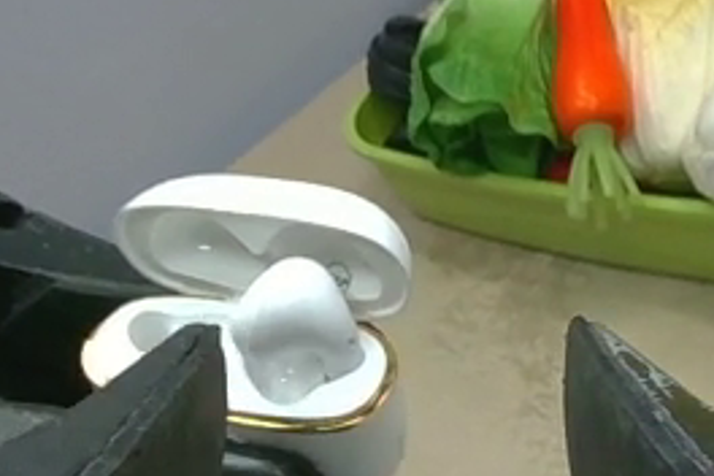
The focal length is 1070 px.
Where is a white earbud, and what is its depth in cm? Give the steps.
Location: (290, 323)
Edges: (265, 274), (321, 385)
Size in the image = sqrt((321 - 265)**2 + (385 - 274)**2) = 124 px
Physical size ~ 1.9 cm
Depth = focal length * physical size / size in the image = 1070 * 1.9 / 124 = 16.4 cm
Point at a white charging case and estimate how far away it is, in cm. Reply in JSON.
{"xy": [201, 233], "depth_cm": 17.7}
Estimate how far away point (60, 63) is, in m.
0.813
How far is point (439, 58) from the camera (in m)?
0.612
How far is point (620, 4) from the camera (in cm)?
61.3
